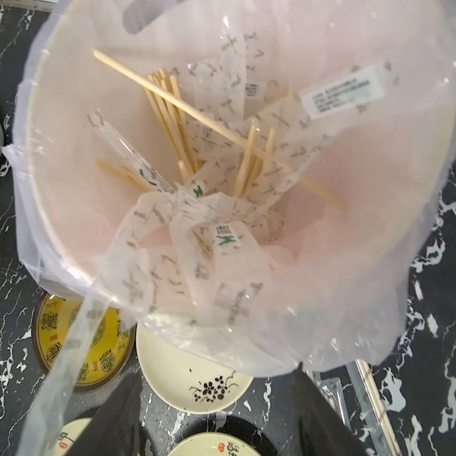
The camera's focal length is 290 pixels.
**Give the end-effector-frame move to the bin at (67, 132), all three parts. Answer in a sentence.**
8.8 centimetres left, 5.9 centimetres up and 10.0 centimetres forward to get there.

